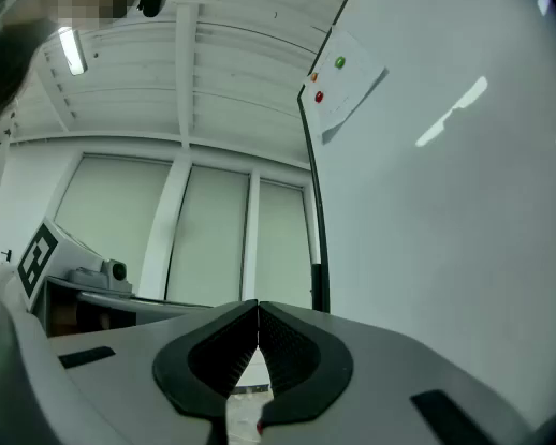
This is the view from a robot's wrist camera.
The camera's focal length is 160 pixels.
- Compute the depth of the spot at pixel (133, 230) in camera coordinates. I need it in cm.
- 123.7cm
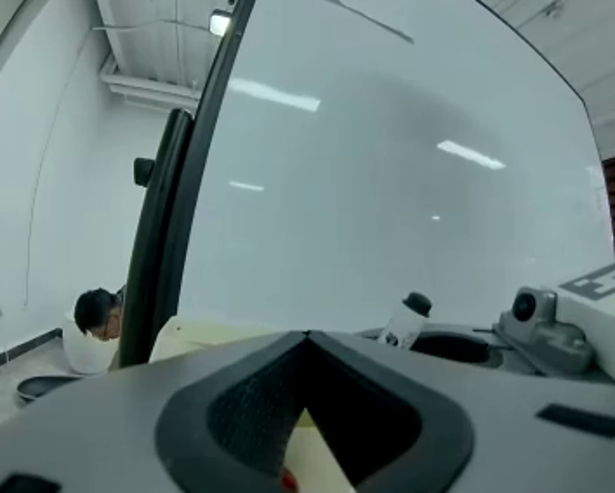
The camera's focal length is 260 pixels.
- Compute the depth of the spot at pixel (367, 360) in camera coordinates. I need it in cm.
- 8.6cm
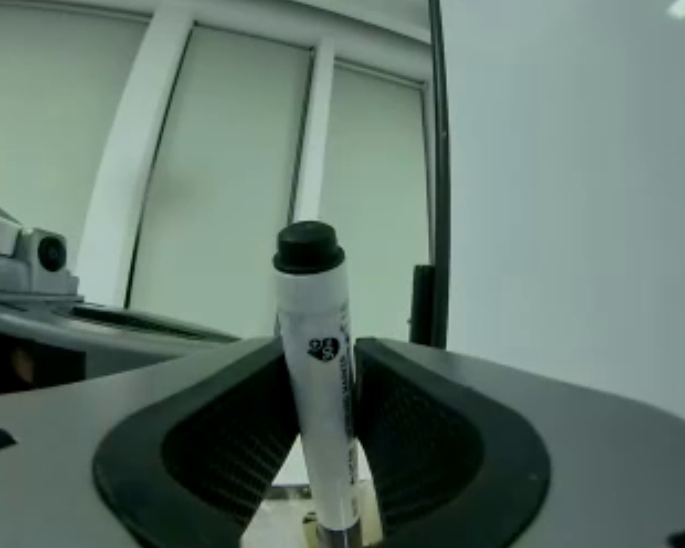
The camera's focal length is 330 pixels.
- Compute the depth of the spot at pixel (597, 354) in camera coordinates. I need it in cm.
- 13.9cm
